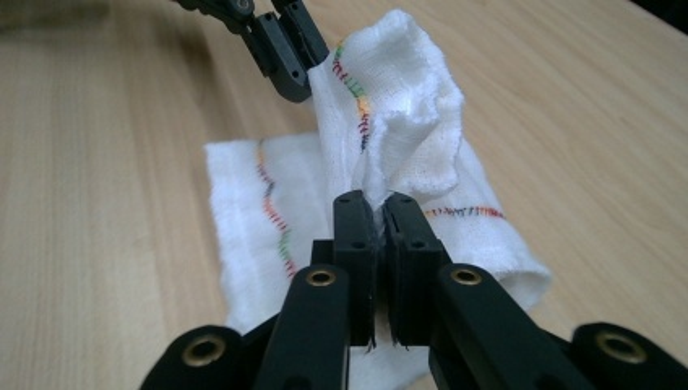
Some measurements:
**Estimate the distance from the camera to the cloth at (x=398, y=104). Write "can't see it" for anything that's not in the picture.**
126 mm

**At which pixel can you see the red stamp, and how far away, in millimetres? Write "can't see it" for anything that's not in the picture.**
can't see it

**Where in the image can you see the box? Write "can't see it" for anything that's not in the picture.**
can't see it

